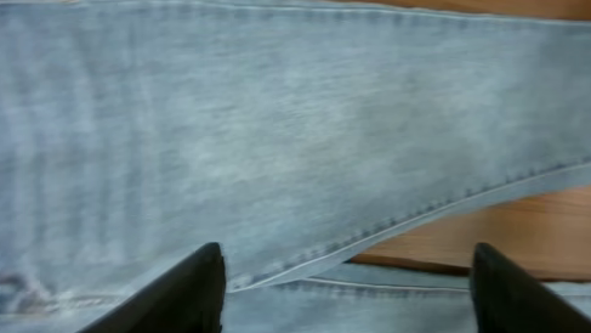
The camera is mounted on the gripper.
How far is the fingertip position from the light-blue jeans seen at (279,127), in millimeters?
Roughly 219 mm.
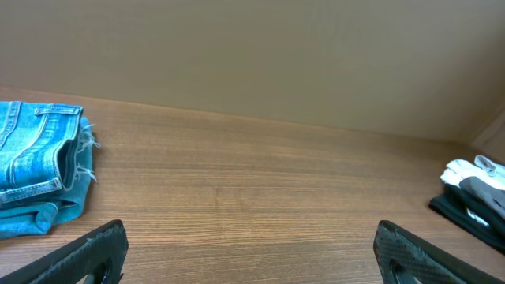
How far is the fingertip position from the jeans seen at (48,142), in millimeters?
Roughly 311 mm.
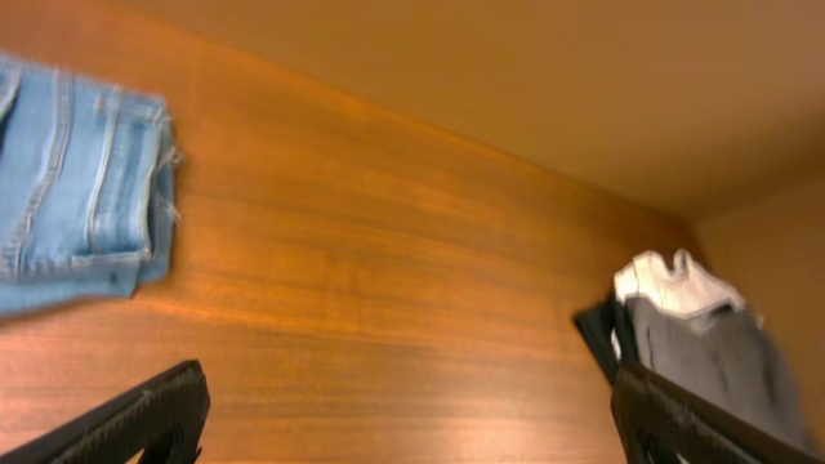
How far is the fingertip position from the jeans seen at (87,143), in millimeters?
Roughly 401 mm.
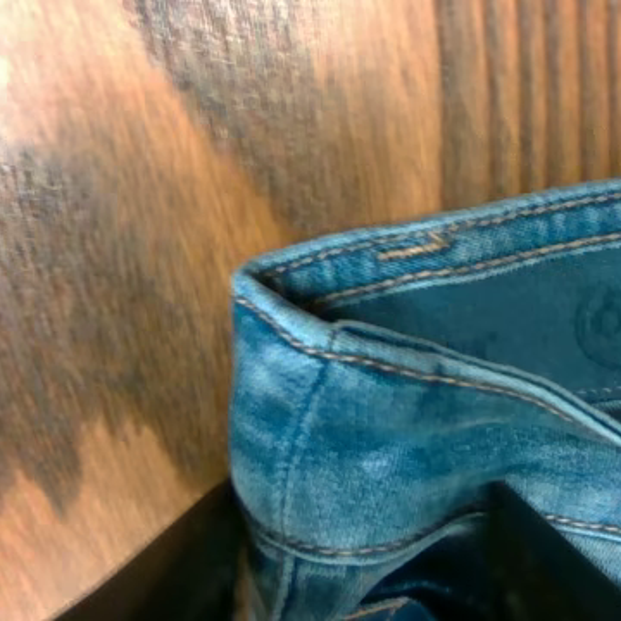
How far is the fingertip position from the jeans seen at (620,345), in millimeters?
Roughly 53 mm.
